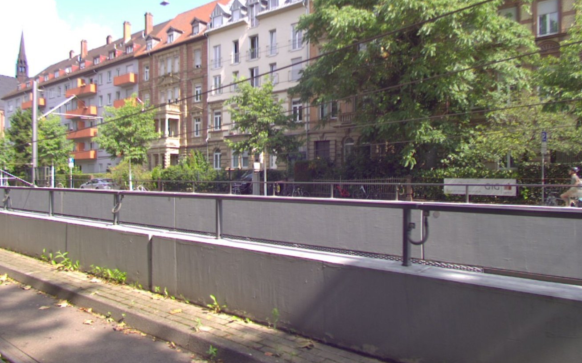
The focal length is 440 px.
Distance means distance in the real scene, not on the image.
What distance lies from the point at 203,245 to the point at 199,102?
30.8 meters

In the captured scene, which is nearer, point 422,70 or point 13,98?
point 422,70

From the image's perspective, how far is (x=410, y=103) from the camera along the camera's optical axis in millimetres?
22883

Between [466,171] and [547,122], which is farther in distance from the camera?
[466,171]

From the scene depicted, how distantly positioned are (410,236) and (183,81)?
39.2m

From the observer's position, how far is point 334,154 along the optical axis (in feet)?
115

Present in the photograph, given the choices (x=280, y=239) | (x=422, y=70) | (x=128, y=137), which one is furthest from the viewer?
(x=128, y=137)

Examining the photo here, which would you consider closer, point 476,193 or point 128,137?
point 476,193

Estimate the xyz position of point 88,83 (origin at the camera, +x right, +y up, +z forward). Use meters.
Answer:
(-27.87, 13.07, 59.30)

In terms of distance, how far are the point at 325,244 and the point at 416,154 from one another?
1418cm

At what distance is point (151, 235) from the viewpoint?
18387 millimetres

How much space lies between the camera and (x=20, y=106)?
73718mm

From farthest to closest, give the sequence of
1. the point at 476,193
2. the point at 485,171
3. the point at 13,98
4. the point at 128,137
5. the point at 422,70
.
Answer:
the point at 13,98 > the point at 128,137 > the point at 485,171 > the point at 476,193 > the point at 422,70

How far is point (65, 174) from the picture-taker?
53.6 m

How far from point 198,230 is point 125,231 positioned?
202 inches

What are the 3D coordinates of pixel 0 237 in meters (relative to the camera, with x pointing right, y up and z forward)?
(-5.28, -1.00, 7.81)

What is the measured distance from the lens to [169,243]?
1755cm

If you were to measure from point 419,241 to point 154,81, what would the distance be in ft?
145

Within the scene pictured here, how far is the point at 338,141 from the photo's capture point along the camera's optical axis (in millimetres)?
32135

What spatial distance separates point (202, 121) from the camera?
44.5 meters

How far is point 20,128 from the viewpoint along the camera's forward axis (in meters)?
59.8

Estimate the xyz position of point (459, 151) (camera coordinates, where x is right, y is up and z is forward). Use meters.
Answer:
(9.39, 1.67, 25.52)

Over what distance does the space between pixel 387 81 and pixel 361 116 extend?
3.18 metres
